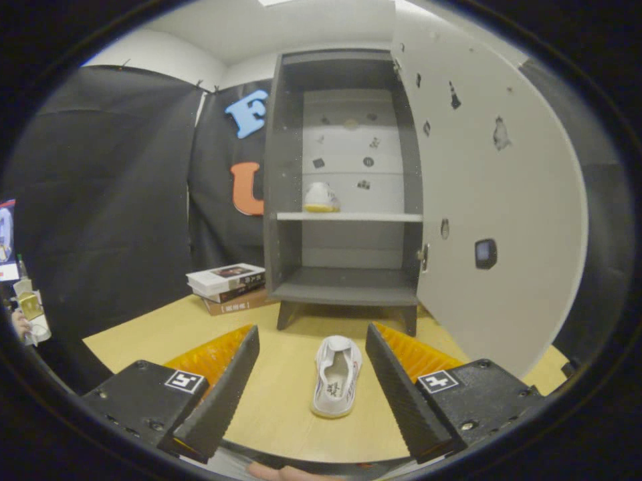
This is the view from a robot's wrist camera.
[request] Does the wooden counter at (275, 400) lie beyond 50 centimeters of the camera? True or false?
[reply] false
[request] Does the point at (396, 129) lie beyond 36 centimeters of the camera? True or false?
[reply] true
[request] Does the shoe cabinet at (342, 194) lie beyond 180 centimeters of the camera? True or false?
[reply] false
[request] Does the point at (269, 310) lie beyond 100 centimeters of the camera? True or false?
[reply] false
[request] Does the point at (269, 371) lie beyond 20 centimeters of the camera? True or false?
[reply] true
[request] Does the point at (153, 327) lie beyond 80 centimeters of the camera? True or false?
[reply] false
